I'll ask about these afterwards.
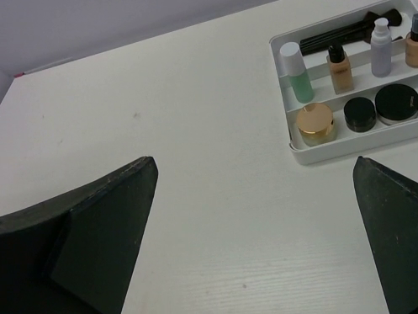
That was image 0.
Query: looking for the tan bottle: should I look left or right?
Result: Right
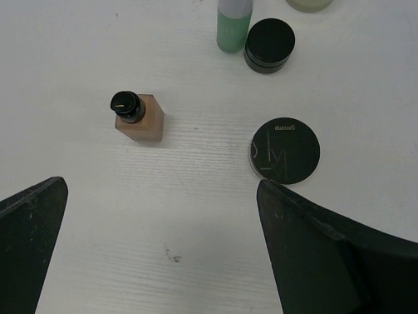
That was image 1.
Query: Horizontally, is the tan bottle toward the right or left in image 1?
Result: Left
